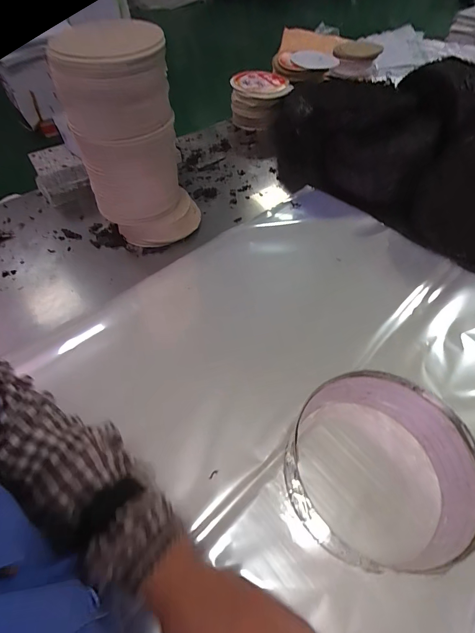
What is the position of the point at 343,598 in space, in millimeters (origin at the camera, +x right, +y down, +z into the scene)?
(110, 291, 344)

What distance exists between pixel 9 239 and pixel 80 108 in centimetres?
35.1

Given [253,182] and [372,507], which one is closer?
[372,507]

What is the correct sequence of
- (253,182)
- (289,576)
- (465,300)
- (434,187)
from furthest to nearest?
(253,182) > (434,187) > (465,300) > (289,576)

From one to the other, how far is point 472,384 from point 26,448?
0.562 meters

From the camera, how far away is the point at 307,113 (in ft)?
2.559

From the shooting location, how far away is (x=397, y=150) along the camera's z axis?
66.1cm

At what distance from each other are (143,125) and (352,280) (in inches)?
16.82

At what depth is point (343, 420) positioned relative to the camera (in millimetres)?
475

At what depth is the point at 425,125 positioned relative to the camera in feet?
2.172

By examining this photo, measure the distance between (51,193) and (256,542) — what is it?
77.0 cm

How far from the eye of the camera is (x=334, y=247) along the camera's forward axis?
0.632 m

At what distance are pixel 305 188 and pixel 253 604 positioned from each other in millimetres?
735

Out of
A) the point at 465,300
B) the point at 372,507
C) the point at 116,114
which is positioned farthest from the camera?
the point at 465,300

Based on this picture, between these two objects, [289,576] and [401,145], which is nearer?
[289,576]

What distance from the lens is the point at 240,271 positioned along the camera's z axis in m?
0.624

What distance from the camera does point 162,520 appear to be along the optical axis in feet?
0.971

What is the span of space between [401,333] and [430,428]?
0.167 meters

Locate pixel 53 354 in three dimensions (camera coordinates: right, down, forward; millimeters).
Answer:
(-294, 61, 532)

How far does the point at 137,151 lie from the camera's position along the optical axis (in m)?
0.508

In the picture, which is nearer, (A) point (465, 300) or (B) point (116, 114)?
(B) point (116, 114)

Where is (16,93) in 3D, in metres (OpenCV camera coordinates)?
(-1.287, -1.296, 1.933)

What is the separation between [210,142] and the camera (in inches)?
35.83
